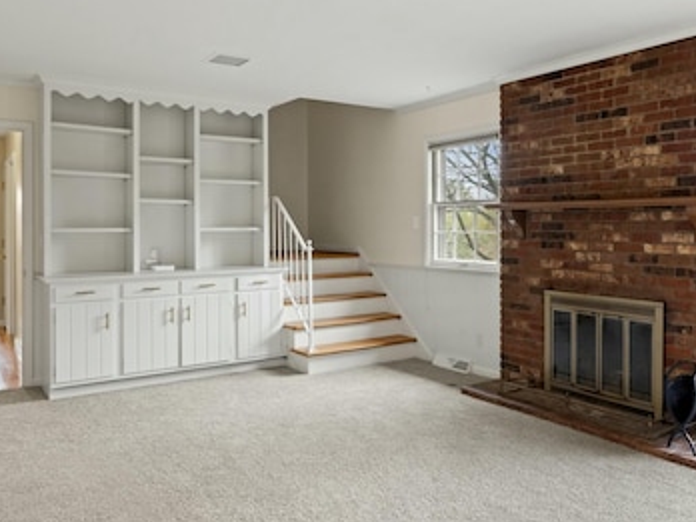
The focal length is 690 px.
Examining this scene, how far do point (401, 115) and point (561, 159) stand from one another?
2261mm

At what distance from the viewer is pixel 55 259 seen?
575 cm

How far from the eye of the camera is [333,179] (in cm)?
783

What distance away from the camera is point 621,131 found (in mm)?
4180

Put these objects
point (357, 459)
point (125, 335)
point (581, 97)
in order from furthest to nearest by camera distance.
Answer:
point (125, 335) > point (581, 97) > point (357, 459)

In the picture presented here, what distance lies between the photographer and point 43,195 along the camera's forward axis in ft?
18.3

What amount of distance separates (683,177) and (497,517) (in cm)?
222

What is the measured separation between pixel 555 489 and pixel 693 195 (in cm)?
183

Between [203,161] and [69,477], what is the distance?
3407 millimetres

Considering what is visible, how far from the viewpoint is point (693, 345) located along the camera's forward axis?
3828mm

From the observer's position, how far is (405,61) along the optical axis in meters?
4.69

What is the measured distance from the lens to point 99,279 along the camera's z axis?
17.9 ft

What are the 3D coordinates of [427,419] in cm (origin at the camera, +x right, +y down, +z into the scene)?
(52, 102, 446)

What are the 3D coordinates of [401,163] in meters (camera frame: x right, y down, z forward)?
(0.52, -0.95, 6.56)

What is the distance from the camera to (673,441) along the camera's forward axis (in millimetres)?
3698

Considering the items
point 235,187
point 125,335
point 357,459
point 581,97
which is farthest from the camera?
point 235,187

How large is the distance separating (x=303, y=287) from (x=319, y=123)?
250cm

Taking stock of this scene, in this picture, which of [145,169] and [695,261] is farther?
[145,169]

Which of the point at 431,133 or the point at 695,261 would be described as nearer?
the point at 695,261

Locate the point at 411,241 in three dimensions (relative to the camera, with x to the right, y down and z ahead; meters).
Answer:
(0.61, -0.19, 6.47)

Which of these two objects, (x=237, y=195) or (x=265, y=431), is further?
(x=237, y=195)

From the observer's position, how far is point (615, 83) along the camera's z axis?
421cm

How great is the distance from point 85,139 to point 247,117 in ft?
4.73
